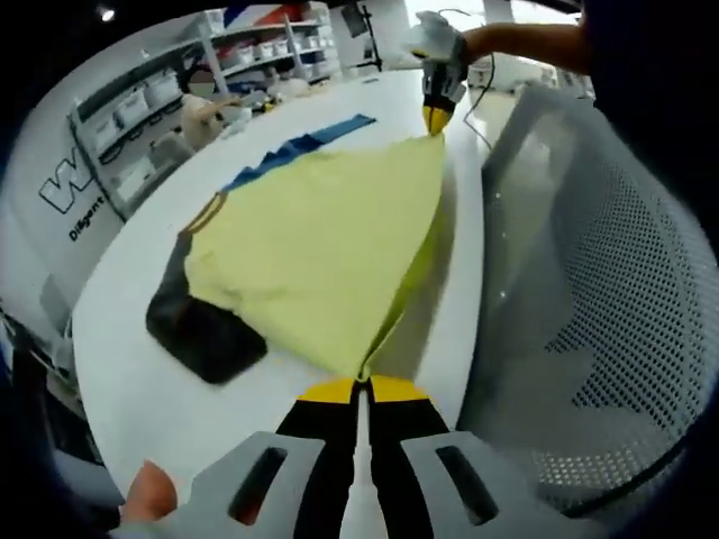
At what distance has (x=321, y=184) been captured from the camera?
0.327m

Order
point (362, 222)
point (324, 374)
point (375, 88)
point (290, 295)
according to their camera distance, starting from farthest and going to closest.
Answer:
point (375, 88) > point (362, 222) > point (290, 295) > point (324, 374)

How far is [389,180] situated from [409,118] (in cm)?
32.4

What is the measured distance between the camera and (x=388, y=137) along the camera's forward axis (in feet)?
1.401

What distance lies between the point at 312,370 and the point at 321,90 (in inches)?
57.65

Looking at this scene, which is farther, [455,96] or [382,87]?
[382,87]

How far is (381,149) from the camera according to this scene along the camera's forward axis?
0.377 metres

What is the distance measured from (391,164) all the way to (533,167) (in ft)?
0.653

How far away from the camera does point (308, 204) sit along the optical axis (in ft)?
0.971

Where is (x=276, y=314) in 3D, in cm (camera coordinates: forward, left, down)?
(19.8, 7.8, 4.1)

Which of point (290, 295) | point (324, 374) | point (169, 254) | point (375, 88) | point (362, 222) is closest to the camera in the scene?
point (324, 374)

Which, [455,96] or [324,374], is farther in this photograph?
[455,96]

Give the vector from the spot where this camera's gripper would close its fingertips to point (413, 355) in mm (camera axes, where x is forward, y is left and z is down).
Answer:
(45, -39, 15)

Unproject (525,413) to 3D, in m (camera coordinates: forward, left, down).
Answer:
(0.119, -0.116, 0.105)

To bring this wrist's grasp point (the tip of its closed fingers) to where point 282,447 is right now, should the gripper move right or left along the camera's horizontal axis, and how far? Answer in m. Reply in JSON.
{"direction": "left", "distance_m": 0.021}

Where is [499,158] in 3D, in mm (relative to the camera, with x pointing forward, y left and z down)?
(292, -203, -166)

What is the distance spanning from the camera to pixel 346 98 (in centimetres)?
78.9

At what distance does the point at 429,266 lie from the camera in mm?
217

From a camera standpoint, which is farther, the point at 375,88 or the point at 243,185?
the point at 375,88

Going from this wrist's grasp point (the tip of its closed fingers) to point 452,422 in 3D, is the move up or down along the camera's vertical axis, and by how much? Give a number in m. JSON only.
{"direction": "down", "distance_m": 0.056}

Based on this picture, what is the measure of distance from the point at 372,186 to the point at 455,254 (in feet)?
0.471

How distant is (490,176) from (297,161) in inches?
13.13

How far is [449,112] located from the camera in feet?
0.921

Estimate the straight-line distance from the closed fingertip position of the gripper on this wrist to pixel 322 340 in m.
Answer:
0.062

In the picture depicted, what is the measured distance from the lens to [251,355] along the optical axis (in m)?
0.189

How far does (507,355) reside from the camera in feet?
0.514

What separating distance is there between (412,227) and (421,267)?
4.8 centimetres
